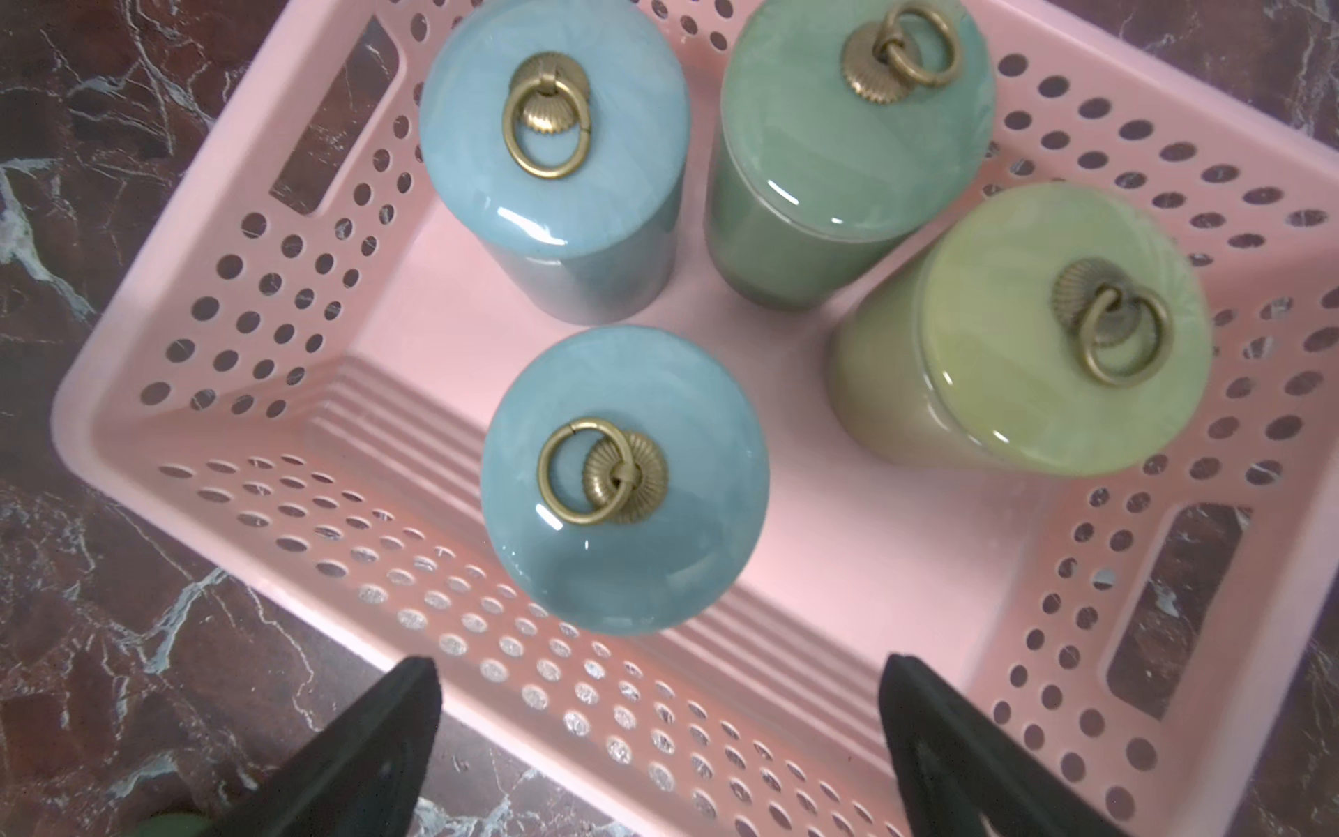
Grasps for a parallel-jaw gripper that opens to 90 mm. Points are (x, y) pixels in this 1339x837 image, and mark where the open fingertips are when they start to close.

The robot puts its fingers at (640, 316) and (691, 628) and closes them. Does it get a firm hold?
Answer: Yes

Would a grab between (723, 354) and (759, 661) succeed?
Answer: No

